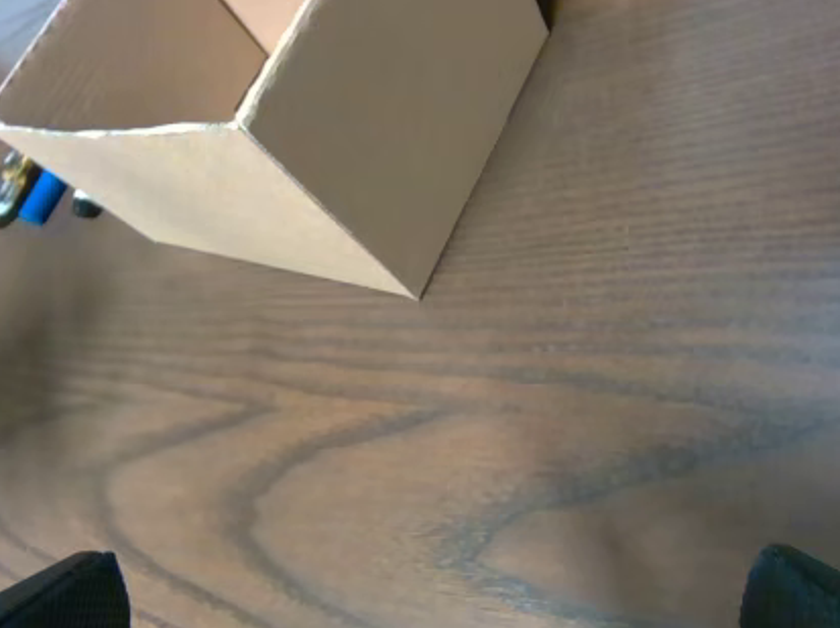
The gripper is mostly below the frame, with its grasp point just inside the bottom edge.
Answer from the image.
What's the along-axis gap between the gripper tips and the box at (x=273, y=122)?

Around 12.3 cm

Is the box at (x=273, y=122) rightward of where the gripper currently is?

No

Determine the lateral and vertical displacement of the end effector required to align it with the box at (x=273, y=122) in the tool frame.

Left: 4.4 cm, up: 5.4 cm

